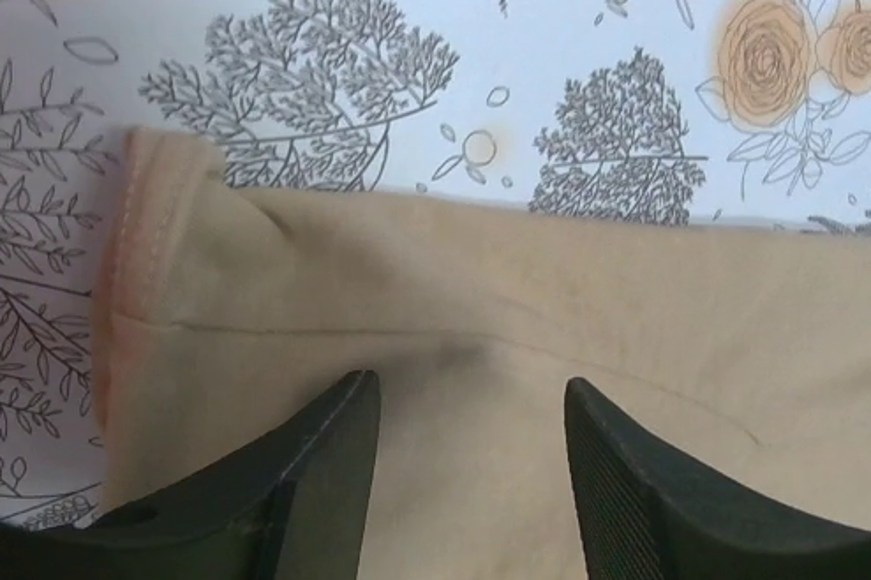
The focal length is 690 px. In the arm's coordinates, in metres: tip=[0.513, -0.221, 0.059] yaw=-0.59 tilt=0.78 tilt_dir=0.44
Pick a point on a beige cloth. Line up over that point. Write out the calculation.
Beige cloth: pixel (864, 379)
Where the gripper would land: (418, 358)
Gap right in the picture ≈ 0.179 m
Gap up in the picture ≈ -0.032 m
Picture right, in the arm's axes = (cos(yaw), sin(yaw)) = (cos(-0.59), sin(-0.59)) = (0.831, -0.556)
Picture up, in the arm's axes = (-sin(yaw), cos(yaw)) = (0.556, 0.831)
Move = gap right × picture right + gap up × picture up = 0.179 × (0.831, -0.556) + (-0.032) × (0.556, 0.831) = (0.131, -0.126) m
Target = tip + move = (0.513, -0.221) + (0.131, -0.126) = (0.644, -0.347) m
Distance to move = √(0.131² + (-0.126)²) = 0.182 m
Lined up before the move (within 0.02 m)? 0.182 ≥ 0.02, so no
